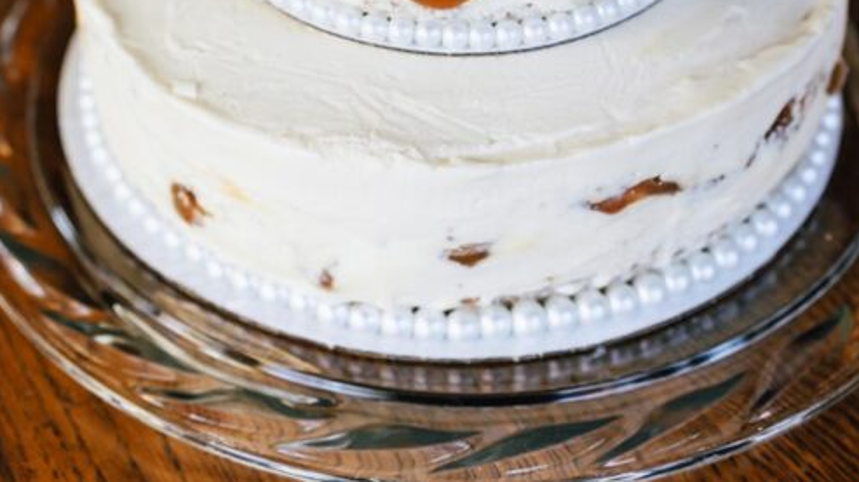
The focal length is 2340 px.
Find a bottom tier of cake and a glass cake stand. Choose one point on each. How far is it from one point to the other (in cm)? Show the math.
Bottom tier of cake: at (460, 127), depth ~ 64.9 cm
Glass cake stand: at (481, 406), depth ~ 67.4 cm
Difference in the image plane ~ 8.1 cm
Depth difference = 67.4 - 64.9 = 2.5 cm
Distance = sqrt(difference in the image plane**2 + depth difference**2) = sqrt(8.1**2 + 2.5**2) = 8.5 cm
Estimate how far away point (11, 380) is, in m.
0.688
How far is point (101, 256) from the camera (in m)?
0.715
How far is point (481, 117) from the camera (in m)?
0.652
